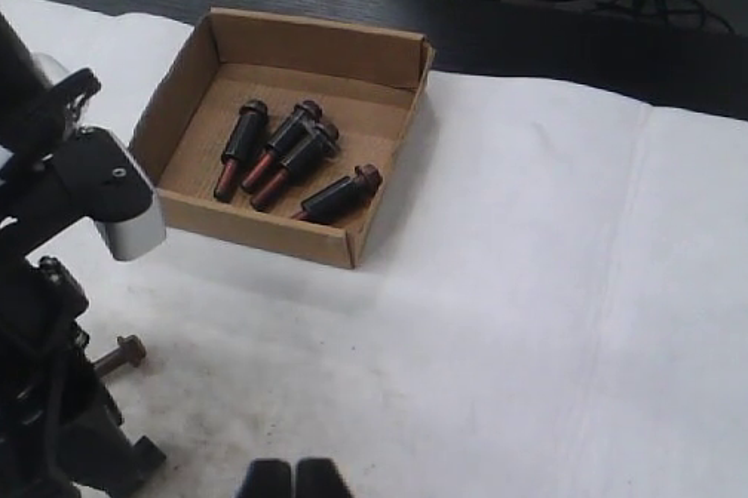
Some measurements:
Measured across, the brown cardboard box comes to 16.0 cm.
Measured from the camera, the farther of the bolt @ (x=131, y=352) and the brown cardboard box is the brown cardboard box.
